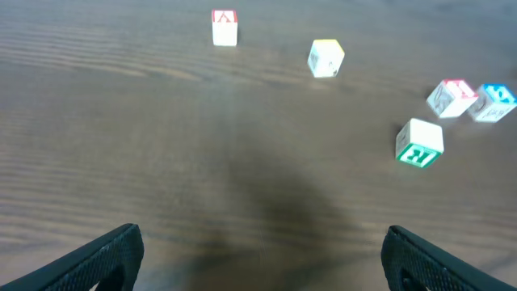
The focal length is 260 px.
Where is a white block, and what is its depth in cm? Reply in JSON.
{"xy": [453, 96], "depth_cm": 27.9}
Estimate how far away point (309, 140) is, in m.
0.259
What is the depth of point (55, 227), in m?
0.188
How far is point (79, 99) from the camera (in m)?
0.258
